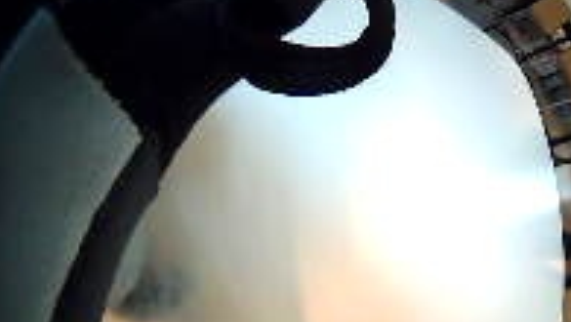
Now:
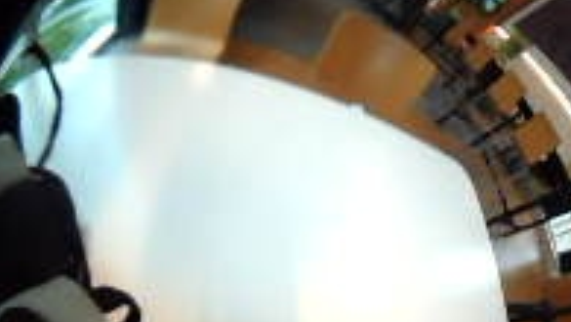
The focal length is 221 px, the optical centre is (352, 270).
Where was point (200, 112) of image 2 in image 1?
out of view
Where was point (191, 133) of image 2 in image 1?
out of view
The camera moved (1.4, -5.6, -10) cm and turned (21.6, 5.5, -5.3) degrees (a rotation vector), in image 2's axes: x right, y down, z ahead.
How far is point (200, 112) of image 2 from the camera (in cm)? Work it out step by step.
Same point in image 1: out of view, so can't triangulate
Depth: about 21.0 cm
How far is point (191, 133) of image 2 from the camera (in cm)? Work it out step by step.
Same point in image 1: out of view, so can't triangulate
Depth: about 20.0 cm
